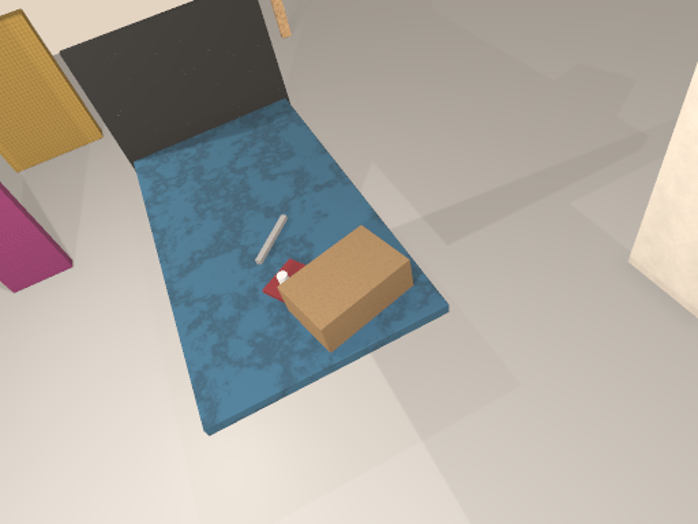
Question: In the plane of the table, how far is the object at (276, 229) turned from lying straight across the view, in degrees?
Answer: 71

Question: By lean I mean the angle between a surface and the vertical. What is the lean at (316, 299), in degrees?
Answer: 90

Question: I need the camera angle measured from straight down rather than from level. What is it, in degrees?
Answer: 42

